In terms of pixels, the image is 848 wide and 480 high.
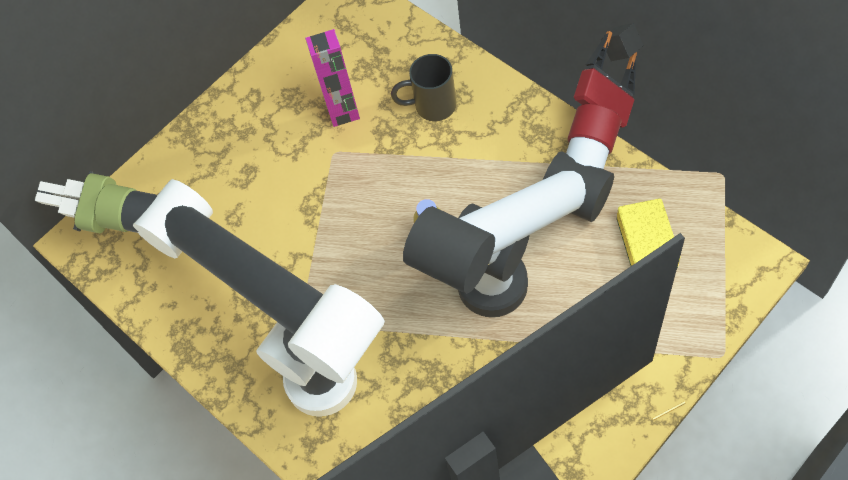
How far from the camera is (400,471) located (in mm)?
1163

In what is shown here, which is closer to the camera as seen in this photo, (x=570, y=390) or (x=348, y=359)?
(x=348, y=359)

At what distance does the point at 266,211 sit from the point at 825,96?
94.8 cm

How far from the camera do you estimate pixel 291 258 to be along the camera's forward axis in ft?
5.503

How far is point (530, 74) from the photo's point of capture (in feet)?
7.887

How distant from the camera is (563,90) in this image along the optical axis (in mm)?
2350

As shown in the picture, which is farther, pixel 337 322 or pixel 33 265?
pixel 33 265

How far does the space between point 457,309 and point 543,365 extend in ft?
1.442

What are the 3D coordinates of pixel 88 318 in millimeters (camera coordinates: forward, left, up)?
(2377, 762, -178)

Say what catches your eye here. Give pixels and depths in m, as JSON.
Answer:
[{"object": "mug", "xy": [433, 98], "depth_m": 1.710}]

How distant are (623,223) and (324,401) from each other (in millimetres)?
527

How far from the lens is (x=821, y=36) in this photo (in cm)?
164.8

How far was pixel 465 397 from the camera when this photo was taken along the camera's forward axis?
43.35 inches

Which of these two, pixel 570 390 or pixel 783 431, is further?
pixel 783 431

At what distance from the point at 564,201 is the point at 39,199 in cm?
80.2

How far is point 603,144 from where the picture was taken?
63.96 inches

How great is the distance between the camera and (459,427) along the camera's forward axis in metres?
1.168

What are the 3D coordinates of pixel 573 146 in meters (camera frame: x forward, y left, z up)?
(1.629, -0.233, 0.145)
